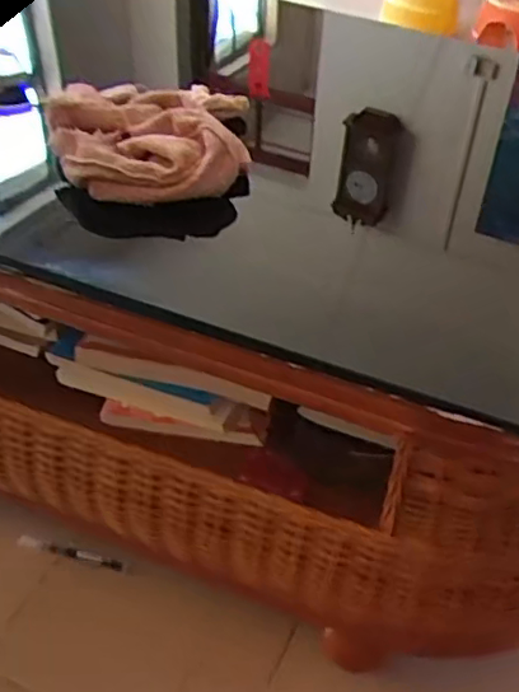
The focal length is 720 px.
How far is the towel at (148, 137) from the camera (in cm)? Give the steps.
Opposite edges: (50, 146), (246, 146)
Actual span: about 15.7 cm
Span in the image = 246 - 50 = 196 px
Depth = focal length * actual span / span in the image = 720 * 15.7 / 196 = 57.7 cm
